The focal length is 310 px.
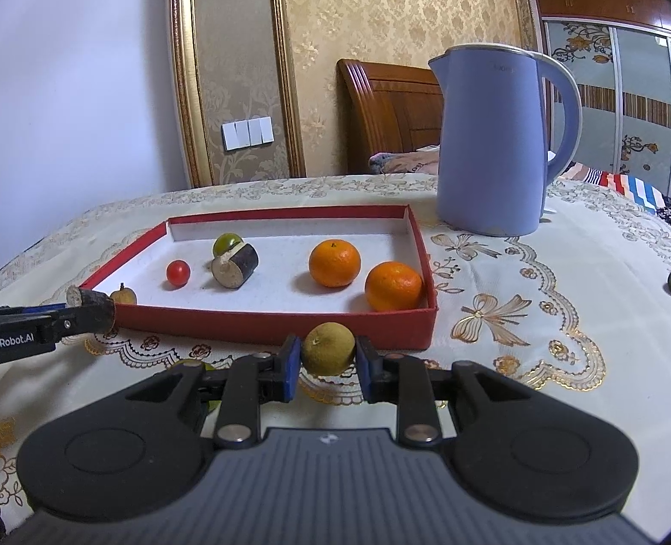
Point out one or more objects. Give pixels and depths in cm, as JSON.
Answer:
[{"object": "blue kettle", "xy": [491, 143], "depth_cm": 31.3}, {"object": "small brownish round fruit", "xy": [328, 349], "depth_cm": 13.0}]

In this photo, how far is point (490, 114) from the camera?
11.83 inches

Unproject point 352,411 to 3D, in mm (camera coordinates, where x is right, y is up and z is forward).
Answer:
(10, -78, 167)

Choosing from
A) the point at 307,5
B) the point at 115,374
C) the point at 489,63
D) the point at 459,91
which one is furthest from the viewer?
the point at 307,5

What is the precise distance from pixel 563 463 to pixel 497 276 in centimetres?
25.6

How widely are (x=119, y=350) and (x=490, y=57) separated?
473 millimetres

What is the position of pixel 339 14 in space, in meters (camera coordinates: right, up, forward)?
(0.023, 1.072, 1.005)

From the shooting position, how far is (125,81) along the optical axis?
2.385 feet

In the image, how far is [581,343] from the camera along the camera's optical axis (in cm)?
18.2

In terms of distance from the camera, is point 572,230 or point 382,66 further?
point 382,66

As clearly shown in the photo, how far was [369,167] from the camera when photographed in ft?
3.819

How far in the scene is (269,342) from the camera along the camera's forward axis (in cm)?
21.5

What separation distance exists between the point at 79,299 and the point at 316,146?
1.133 meters

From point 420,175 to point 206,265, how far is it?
1.497 feet

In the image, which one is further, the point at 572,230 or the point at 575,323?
the point at 572,230

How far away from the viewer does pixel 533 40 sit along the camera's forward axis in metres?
1.836

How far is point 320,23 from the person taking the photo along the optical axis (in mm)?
982

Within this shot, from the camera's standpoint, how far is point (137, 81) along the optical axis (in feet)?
2.461
